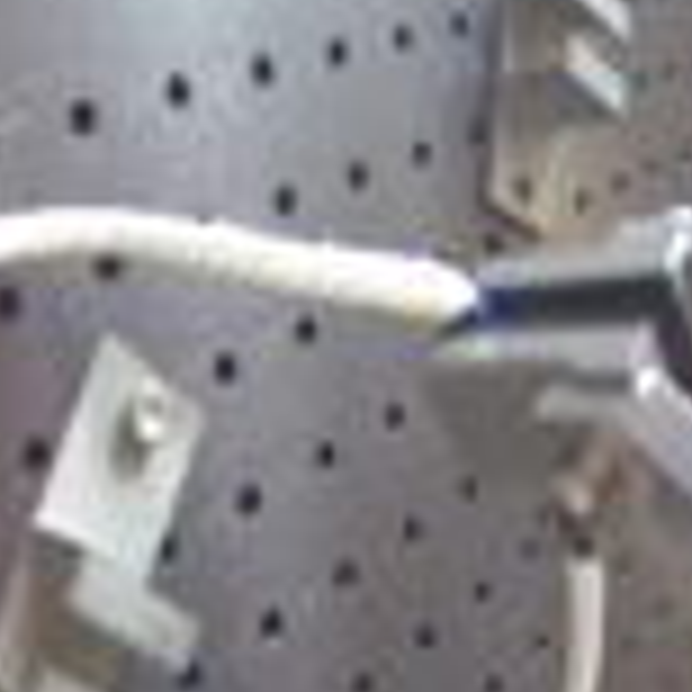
How far from the camera would you say the point at (130, 328) is? A rough figure will do.
202 millimetres, roughly.
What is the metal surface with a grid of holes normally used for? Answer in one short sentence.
It is normally used for mounting parts and equipment with screws.
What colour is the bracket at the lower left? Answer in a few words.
Pale grey.
How far is it from the spot at (561, 49) over to the fixture at (85, 615)? A rough figure will do.
It comes to 179 millimetres.
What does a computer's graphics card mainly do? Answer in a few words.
Renders images for display.
Which is nearer to us in this shot, the point at (157, 76) or the spot at (561, 49)?
Looks like the point at (157, 76).
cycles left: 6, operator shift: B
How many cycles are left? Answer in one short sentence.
There are 6 cycles left.
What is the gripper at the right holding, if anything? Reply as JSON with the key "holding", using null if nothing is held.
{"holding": "cord"}
the depth at the fixture at (85, 615)? A rough figure will do.
Roughly 164 millimetres from the viewpoint.
